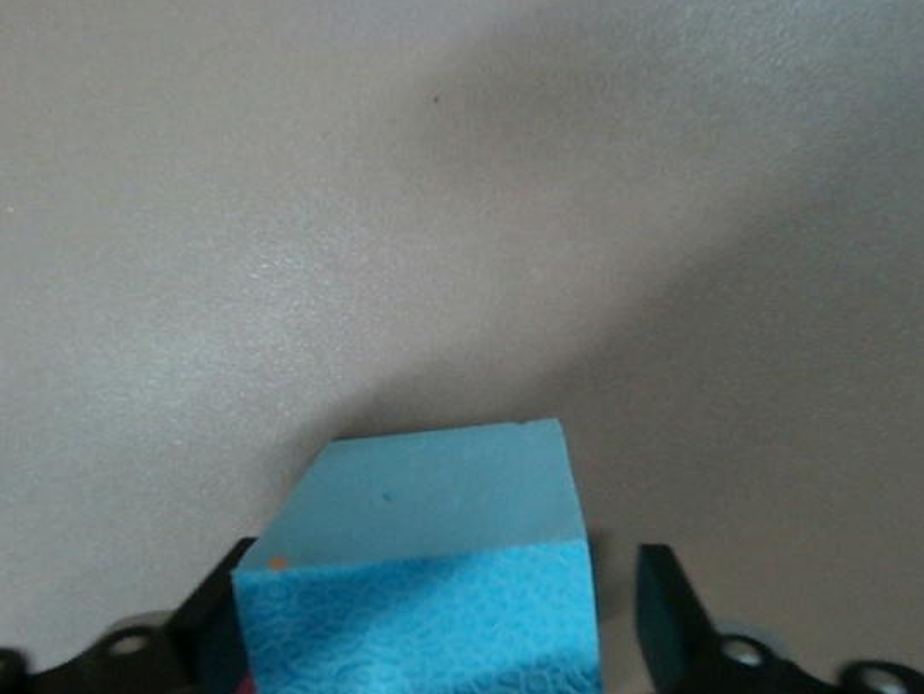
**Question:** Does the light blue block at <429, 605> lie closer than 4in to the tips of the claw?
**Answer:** Yes.

